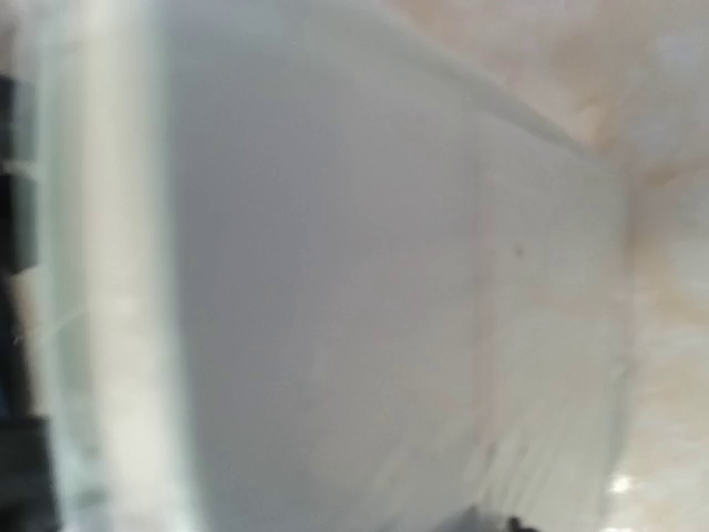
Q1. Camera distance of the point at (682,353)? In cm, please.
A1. 20.9 cm

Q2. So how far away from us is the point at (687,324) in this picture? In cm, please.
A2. 20.8 cm

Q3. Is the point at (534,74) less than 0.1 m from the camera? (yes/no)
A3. no

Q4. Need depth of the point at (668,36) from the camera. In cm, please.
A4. 20.4 cm

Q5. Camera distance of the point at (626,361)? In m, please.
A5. 0.217 m

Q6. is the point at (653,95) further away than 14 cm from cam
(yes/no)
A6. yes

